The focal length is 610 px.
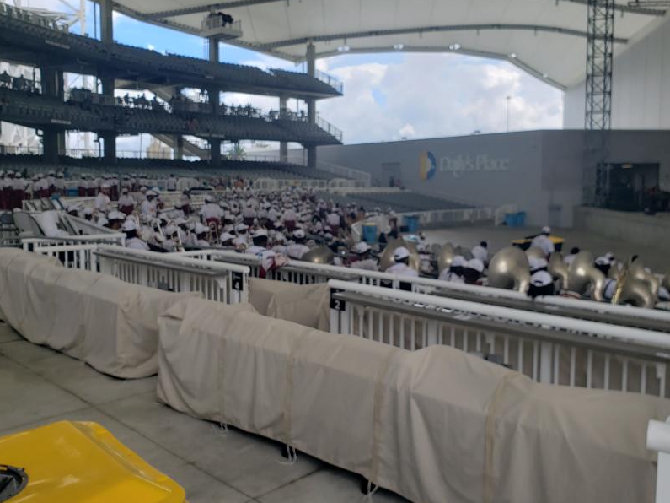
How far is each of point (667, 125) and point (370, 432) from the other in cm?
4086

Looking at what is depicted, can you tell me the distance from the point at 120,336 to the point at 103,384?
17.3 inches

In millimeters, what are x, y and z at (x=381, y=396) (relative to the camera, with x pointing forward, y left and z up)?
(3371, -256, -791)

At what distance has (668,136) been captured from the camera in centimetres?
3215

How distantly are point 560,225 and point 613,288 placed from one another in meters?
26.9

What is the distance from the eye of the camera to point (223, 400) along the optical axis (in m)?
4.32

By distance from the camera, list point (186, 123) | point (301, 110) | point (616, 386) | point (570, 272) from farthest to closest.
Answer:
point (301, 110) > point (186, 123) > point (570, 272) > point (616, 386)

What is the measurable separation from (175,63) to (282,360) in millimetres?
44360

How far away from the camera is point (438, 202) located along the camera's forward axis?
39050mm

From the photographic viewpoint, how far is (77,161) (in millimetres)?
38590

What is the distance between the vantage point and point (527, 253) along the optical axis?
9897 mm

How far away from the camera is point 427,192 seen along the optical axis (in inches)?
1620

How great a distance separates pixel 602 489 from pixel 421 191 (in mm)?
39800

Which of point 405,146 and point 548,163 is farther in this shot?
point 405,146

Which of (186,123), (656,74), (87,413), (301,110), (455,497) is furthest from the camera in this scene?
(301,110)

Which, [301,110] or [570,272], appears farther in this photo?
[301,110]

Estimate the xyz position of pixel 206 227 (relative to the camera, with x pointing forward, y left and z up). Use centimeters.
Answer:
(1545, 322, 61)

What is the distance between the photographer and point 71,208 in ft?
59.0

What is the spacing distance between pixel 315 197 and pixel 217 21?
1795 cm

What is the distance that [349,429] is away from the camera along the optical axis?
11.7 feet

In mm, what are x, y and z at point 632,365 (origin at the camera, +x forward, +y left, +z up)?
(3703, -1825, -695)

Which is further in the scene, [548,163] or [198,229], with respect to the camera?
[548,163]

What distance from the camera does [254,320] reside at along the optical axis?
4270 mm
